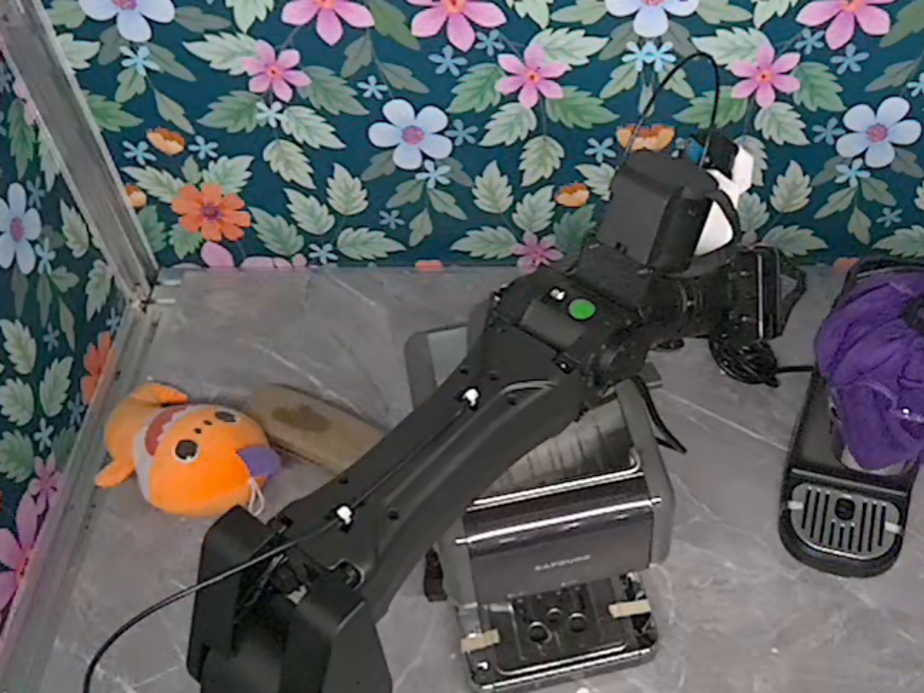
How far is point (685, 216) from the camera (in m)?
0.640
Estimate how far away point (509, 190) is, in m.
1.179
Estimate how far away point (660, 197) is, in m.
0.616
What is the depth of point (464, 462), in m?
0.555
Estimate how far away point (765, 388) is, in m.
1.111
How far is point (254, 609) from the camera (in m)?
0.548
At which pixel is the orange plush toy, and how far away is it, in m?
(201, 459), 0.956 m
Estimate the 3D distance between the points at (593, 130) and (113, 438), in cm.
58.2
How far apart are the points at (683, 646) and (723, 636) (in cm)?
3.8
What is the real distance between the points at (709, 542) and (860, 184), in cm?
45.5
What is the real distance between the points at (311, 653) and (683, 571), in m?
0.547
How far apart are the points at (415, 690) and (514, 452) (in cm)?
41.3
